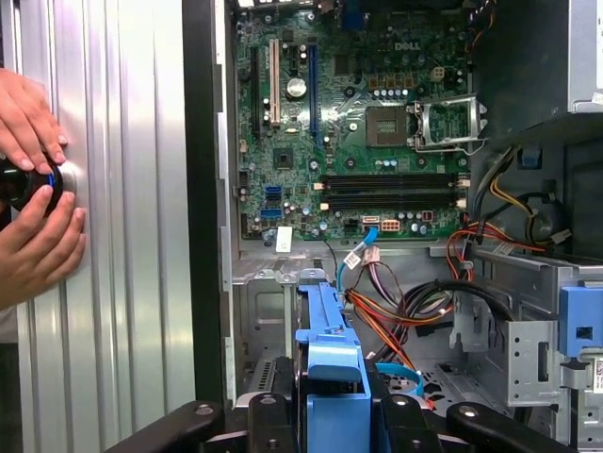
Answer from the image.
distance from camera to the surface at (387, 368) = 11.8 in
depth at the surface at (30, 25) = 16.2 in
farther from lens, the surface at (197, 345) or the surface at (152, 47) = the surface at (152, 47)
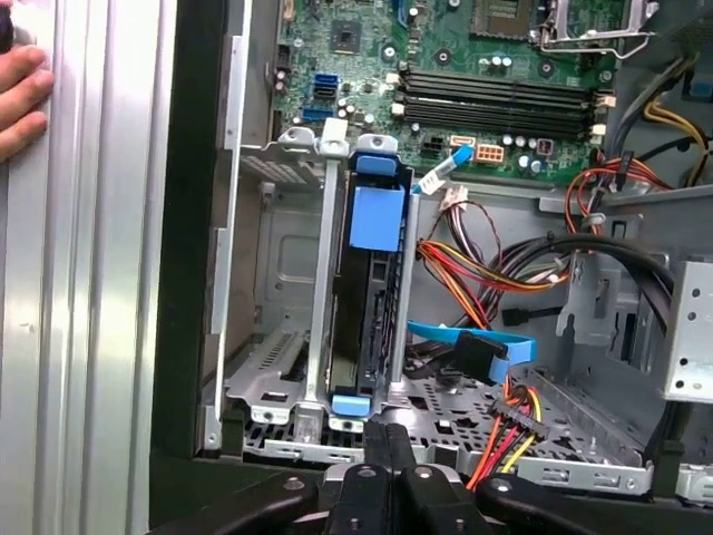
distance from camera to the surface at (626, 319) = 13.3 in
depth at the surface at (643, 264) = 9.6 in
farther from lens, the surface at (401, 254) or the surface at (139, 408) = the surface at (139, 408)
